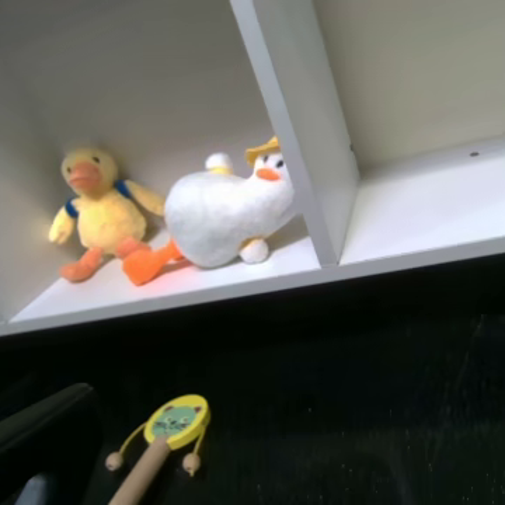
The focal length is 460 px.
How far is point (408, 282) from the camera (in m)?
0.440
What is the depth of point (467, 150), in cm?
44.2
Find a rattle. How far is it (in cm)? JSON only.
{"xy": [177, 422], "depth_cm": 34.3}
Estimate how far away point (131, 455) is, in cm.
33.9
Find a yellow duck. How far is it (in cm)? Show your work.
Pixel: (103, 211)
Edge pixels: (59, 210), (144, 225)
Span in the image = √((144 - 59)² + (225 - 210)²) = 86 px
Real span ≈ 8.6 cm
Depth = focal length × real span / span in the image = 460 × 8.6 / 86 = 46.0 cm
